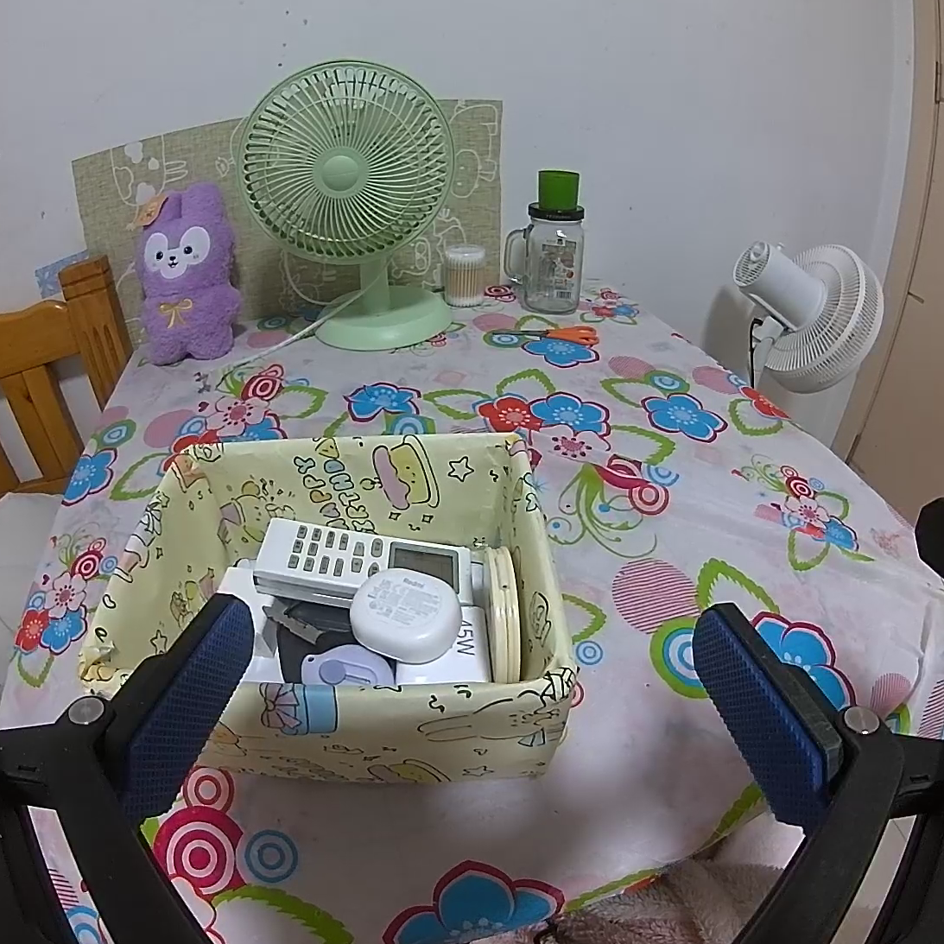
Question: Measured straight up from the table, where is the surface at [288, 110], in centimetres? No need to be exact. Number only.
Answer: 28

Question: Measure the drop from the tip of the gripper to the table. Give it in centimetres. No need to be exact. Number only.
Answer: 15

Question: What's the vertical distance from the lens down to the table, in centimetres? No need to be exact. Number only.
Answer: 26

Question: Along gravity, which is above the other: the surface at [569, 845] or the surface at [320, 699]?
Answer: surface at [320, 699]

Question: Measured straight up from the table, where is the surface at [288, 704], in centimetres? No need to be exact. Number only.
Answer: 10

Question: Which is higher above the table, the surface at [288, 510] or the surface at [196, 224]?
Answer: surface at [196, 224]

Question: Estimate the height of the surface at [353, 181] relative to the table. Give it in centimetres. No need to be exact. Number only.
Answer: 20

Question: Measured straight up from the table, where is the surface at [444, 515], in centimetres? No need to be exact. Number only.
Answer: 5

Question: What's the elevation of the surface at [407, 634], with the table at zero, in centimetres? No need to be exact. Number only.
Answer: 5

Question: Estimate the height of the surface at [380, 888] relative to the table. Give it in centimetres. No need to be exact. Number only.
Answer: 0

